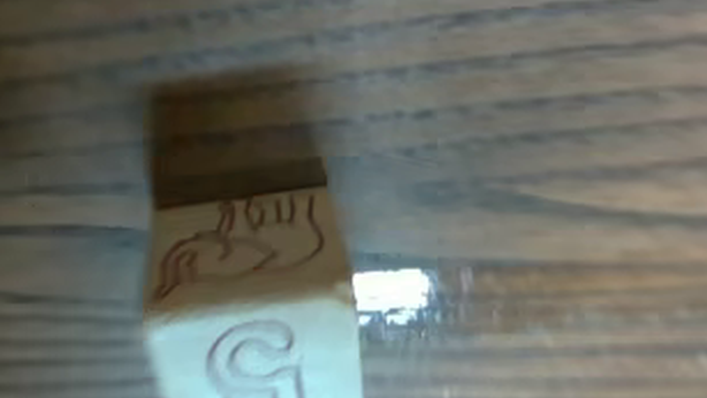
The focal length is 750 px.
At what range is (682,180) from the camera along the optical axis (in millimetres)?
139

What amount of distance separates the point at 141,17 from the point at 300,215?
0.038 meters

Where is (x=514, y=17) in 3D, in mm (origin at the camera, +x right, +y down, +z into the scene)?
(24, -27, 120)

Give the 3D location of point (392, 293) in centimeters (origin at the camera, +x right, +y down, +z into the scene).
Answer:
(0.7, 1.8, 14.2)

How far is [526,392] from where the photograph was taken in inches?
6.33

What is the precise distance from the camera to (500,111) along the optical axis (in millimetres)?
127

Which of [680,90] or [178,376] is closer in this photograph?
[178,376]

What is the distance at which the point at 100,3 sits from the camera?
10.8 centimetres

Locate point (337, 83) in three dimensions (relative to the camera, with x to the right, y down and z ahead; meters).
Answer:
(-0.003, -0.018, 0.120)

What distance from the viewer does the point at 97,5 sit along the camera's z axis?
4.28 inches

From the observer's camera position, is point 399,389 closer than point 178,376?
No

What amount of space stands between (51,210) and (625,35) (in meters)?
0.097

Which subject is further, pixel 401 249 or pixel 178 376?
pixel 401 249

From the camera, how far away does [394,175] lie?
0.130 metres

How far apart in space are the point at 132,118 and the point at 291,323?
0.042m

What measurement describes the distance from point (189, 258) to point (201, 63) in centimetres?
3.0

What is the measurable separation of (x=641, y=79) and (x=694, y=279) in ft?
0.153

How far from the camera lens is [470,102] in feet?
0.412

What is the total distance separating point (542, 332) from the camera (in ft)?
0.501

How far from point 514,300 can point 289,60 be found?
65 mm

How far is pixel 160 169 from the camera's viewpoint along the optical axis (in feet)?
0.402

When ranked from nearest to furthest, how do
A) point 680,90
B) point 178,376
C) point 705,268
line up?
point 178,376, point 680,90, point 705,268

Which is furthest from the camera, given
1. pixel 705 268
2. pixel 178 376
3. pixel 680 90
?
pixel 705 268
